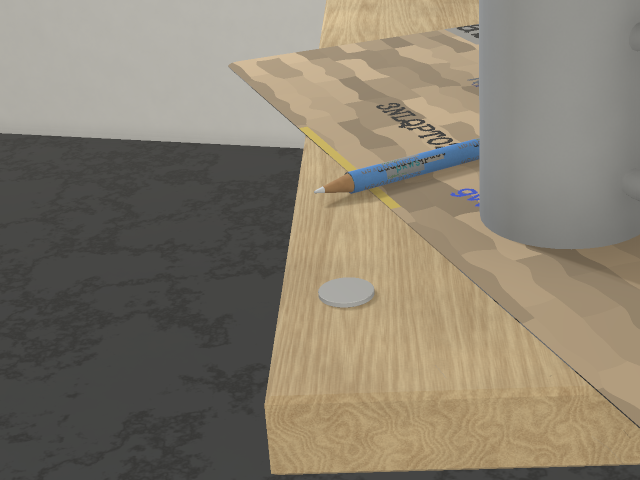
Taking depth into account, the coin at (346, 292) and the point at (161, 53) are 302.1cm apart.
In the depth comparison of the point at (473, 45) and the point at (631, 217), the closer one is the point at (631, 217).
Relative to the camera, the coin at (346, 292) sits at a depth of 39.9cm.
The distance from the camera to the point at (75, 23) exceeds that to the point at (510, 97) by 296.3cm.
